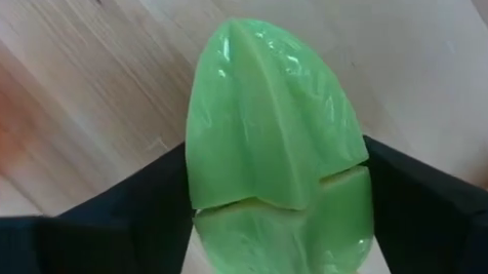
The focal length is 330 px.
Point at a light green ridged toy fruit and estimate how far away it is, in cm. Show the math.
Location: (280, 183)
Edges: (187, 147), (364, 147)
Size in pixels = 364 - 187 = 177 px
Actual size ≈ 4.7 cm
Depth = focal length × actual size / size in pixels = 330 × 4.7 / 177 = 8.8 cm
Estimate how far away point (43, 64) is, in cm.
11.0
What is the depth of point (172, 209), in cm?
7.8
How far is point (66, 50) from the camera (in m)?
0.11
